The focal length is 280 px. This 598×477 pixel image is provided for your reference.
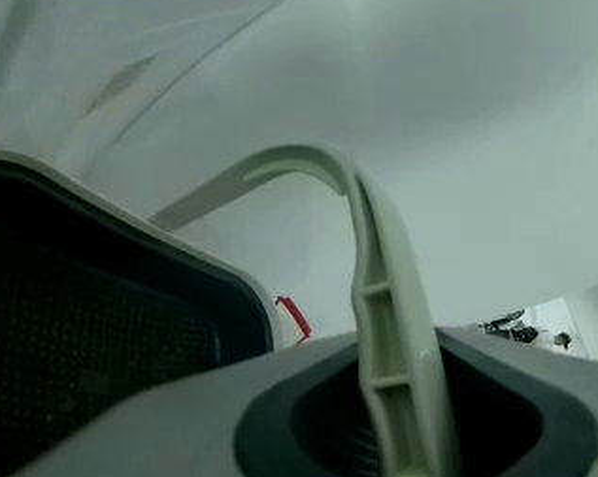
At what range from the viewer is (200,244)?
25.26 inches

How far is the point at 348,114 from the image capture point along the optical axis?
0.34 meters

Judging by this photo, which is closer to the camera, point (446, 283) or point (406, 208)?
point (406, 208)

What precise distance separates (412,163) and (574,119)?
0.25 m

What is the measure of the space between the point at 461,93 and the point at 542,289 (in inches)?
25.27

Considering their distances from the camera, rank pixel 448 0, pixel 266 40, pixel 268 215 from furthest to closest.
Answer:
pixel 268 215, pixel 266 40, pixel 448 0

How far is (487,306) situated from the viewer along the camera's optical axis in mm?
674

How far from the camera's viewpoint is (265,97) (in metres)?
0.35

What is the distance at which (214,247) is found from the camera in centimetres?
64.0

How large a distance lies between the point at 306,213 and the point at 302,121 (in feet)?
0.59

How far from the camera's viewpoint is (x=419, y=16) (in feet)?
0.73

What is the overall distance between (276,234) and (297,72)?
12.50 inches

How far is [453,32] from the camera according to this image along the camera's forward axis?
224mm

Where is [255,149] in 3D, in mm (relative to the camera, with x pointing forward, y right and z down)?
(416, -67, -126)

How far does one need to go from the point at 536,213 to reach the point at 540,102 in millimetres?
235

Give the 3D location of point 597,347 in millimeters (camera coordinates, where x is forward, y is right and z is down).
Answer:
(2841, 4400, 2074)

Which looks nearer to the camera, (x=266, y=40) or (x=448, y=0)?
(x=448, y=0)

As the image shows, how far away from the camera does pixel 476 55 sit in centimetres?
23.4

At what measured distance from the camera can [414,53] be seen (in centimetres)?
25.6

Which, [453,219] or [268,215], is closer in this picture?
[453,219]

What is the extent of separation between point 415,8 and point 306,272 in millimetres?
544

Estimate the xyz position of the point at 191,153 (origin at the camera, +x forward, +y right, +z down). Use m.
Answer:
(0.446, -0.171, -0.124)

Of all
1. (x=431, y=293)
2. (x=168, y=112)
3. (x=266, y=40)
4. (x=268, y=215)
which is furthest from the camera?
(x=431, y=293)
